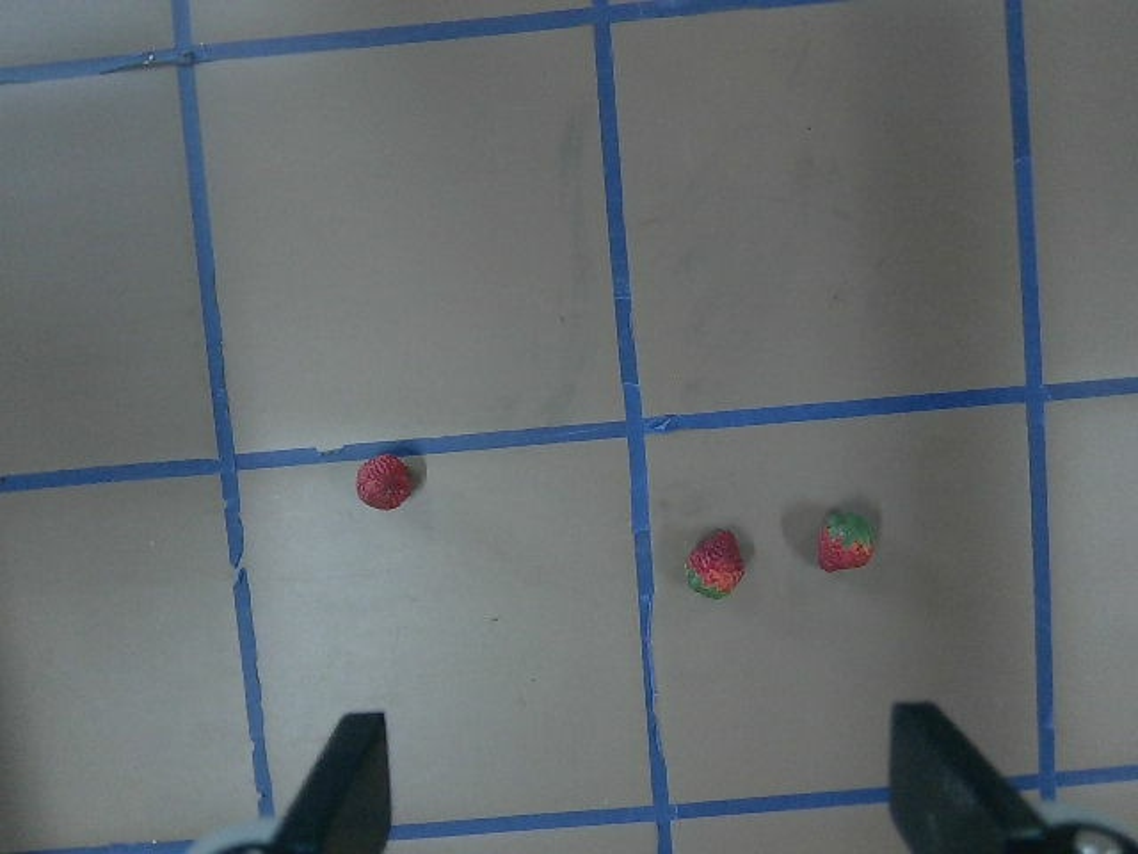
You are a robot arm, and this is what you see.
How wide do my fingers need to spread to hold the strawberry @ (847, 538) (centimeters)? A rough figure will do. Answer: That'd be about 3 centimeters.
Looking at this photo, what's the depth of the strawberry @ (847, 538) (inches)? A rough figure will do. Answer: Looks like 18 inches.
